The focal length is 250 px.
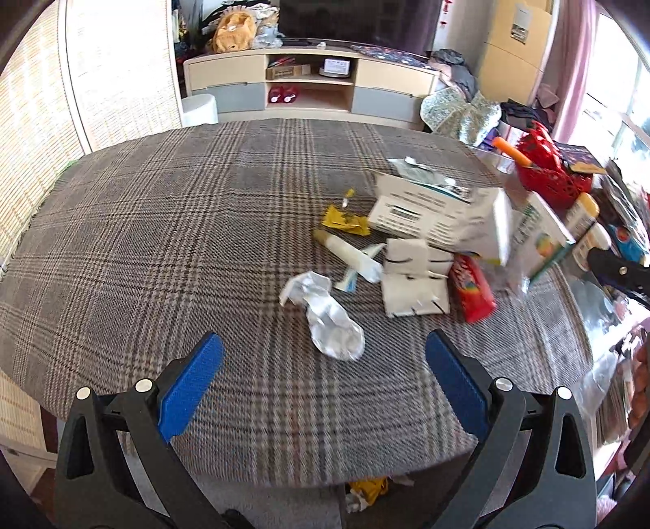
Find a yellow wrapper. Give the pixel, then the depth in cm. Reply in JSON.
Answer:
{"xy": [345, 220], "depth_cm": 24.7}

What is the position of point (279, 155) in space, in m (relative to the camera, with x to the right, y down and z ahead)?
(-0.067, -0.155, 0.337)

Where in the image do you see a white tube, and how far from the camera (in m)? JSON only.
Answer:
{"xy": [349, 252], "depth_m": 0.185}

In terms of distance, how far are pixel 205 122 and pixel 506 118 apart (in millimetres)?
1750

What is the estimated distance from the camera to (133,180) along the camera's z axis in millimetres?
291

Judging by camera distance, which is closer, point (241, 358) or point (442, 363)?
point (442, 363)

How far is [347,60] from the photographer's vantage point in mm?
1061

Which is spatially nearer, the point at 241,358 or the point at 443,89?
the point at 241,358

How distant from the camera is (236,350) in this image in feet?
0.562

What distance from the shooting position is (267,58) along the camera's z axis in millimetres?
1015

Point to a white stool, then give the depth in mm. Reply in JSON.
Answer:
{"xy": [199, 110], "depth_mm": 909}

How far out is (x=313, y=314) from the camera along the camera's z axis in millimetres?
175

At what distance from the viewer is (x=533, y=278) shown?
19.4cm

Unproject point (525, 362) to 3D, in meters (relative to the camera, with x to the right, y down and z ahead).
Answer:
(0.200, 0.101, 0.175)

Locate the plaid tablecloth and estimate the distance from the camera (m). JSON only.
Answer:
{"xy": [163, 228], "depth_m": 0.237}

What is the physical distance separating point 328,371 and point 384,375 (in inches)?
1.66

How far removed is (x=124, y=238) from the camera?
0.223 metres

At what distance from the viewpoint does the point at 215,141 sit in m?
0.361

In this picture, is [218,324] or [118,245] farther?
[118,245]

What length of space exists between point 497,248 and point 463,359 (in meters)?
0.131

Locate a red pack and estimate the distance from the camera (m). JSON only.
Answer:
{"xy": [473, 287], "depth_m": 0.190}

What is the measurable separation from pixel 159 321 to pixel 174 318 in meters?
0.016

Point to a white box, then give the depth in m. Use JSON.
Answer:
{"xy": [439, 216], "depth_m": 0.204}
